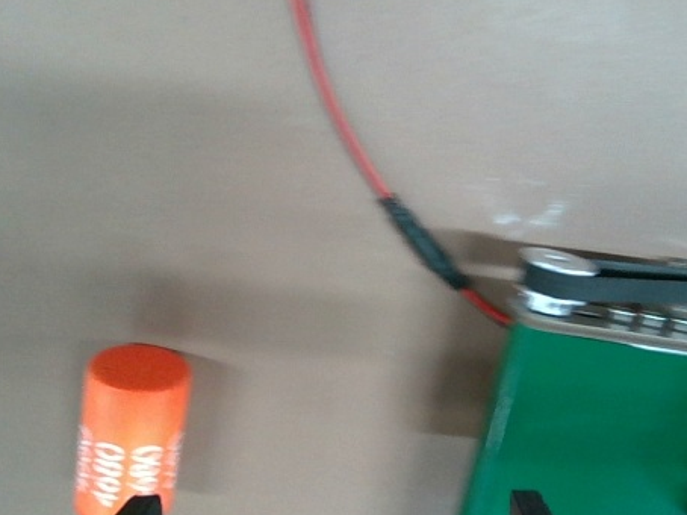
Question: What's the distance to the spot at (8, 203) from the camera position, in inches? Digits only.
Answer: 11.0

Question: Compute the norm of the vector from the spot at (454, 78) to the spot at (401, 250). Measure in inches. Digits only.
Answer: 3.3

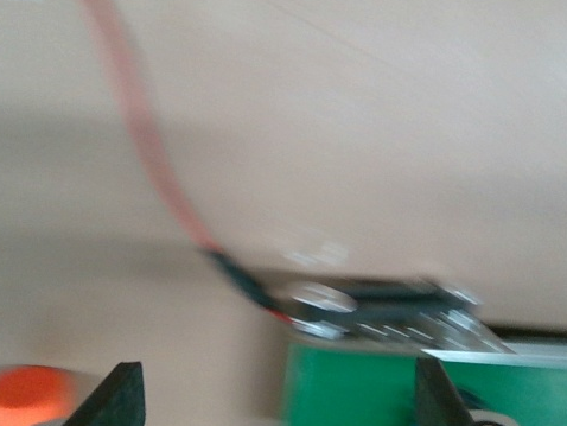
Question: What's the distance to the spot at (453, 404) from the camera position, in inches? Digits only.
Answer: 4.7

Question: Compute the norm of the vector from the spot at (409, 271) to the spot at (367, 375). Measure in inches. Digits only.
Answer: 3.6

